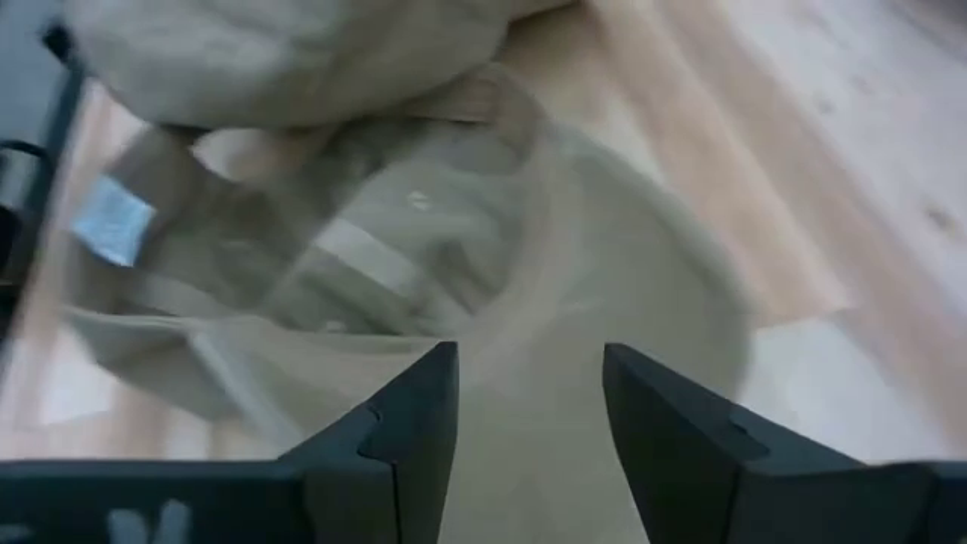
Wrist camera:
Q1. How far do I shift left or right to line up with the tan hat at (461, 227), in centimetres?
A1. Left 2.1 cm

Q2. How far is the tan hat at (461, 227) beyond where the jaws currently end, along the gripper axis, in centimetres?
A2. Roughly 11.3 cm

